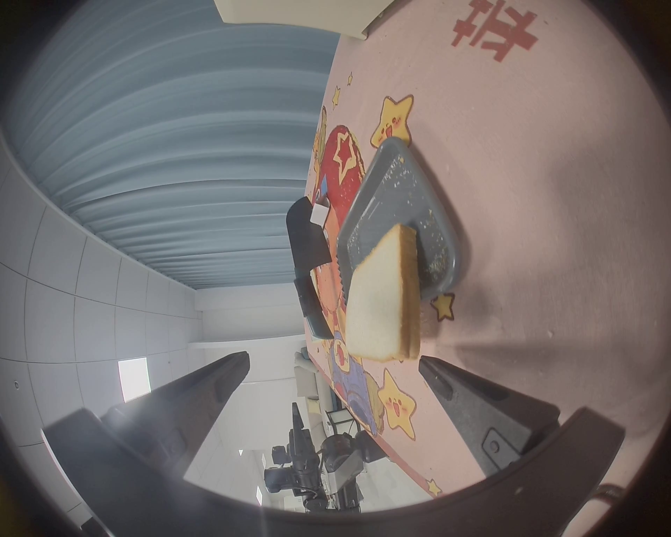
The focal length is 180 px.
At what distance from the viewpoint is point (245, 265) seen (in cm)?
245.4

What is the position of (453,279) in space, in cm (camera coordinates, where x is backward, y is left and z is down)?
(-8.1, -5.8, 0.6)

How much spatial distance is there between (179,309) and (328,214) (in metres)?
3.864

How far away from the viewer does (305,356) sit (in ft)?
11.338

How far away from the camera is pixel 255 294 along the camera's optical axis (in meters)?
3.844

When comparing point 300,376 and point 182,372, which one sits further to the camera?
point 300,376

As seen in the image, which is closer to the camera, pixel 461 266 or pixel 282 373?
pixel 461 266

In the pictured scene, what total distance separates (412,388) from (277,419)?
511.0 centimetres

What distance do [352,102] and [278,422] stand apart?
17.497 feet

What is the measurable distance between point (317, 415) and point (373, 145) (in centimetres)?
463.7

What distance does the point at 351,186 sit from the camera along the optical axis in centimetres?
20.2

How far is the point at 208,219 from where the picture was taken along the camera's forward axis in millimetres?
1266

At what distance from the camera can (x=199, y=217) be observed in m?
1.212

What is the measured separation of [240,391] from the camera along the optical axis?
133.90 inches

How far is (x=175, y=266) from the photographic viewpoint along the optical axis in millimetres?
2054

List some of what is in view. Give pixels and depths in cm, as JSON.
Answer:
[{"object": "bread", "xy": [381, 300], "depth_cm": 10.7}]

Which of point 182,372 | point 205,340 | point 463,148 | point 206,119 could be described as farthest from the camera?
point 205,340

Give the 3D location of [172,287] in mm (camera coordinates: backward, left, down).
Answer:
(-2524, 2885, 353)
